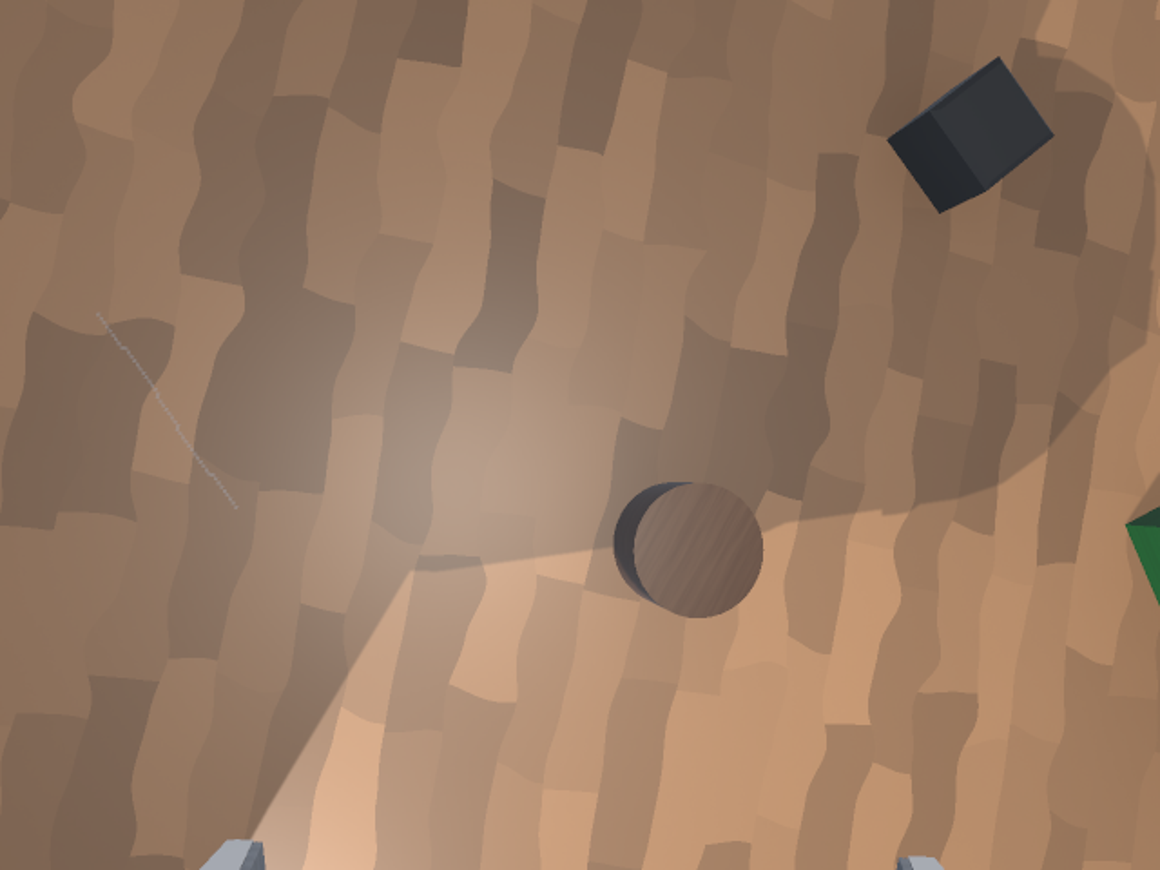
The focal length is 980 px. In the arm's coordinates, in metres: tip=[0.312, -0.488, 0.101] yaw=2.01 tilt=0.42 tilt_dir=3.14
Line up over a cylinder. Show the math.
Cylinder: pixel (689, 548)
Going straight down, the gripper lands at: (529, 755)
Offset right in the image ≈ 0.031 m
Offset up in the image ≈ 0.050 m
Image right, in the arm's axes = (cos(yaw), sin(yaw)) = (cos(2.01), sin(2.01)) = (-0.425, 0.905)
Image up, in the arm's axes = (-sin(yaw), cos(yaw)) = (-0.905, -0.425)
Move = offset right × image right + offset up × image up = 0.031 × (-0.425, 0.905) + 0.050 × (-0.905, -0.425) = (-0.058, 0.007) m
Target = tip + move = (0.312, -0.488) + (-0.058, 0.007) = (0.254, -0.481) m
Distance to move = √((-0.058)² + 0.007²) = 0.058 m
Lined up to begin with (within 0.02 m)? 0.058 ≥ 0.02, so no
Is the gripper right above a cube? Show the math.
Cube: pixel (970, 136)
Going straight down, the gripper lands at: (529, 755)
Offset right in the image ≈ 0.097 m
Offset up in the image ≈ 0.147 m
Image right, in the arm's axes = (cos(yaw), sin(yaw)) = (cos(2.01), sin(2.01)) = (-0.425, 0.905)
Image up, in the arm's axes = (-sin(yaw), cos(yaw)) = (-0.905, -0.425)
Move = offset right × image right + offset up × image up = 0.097 × (-0.425, 0.905) + 0.147 × (-0.905, -0.425) = (-0.174, 0.025) m
Target = tip + move = (0.312, -0.488) + (-0.174, 0.025) = (0.138, -0.463) m
Distance to move = √((-0.174)² + 0.025²) = 0.176 m
Lined up (within 0.02 m)? 0.176 ≥ 0.02, so no
